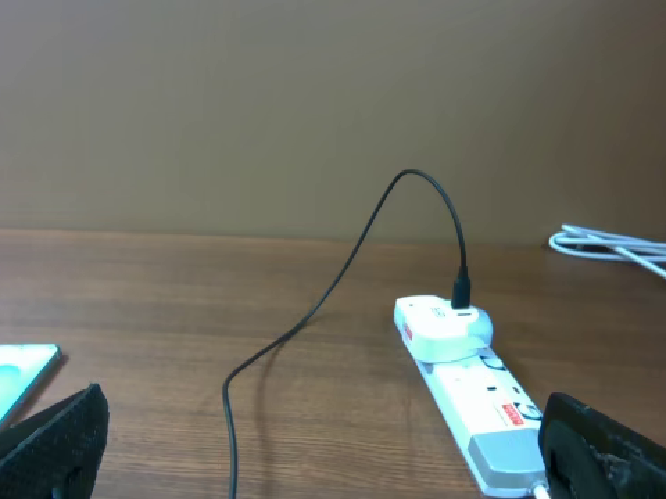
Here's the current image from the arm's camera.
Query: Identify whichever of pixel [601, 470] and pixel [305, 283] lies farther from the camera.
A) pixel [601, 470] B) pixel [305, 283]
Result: B
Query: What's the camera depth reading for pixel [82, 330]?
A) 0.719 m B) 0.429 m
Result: B
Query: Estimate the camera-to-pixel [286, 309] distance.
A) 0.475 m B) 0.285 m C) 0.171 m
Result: A
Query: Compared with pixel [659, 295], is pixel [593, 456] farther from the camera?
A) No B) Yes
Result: A
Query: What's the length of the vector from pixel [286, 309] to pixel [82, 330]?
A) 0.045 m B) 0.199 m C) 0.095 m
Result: B
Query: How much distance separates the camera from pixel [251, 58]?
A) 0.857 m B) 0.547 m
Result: B
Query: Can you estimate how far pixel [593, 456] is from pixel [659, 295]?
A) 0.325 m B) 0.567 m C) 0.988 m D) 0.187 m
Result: B
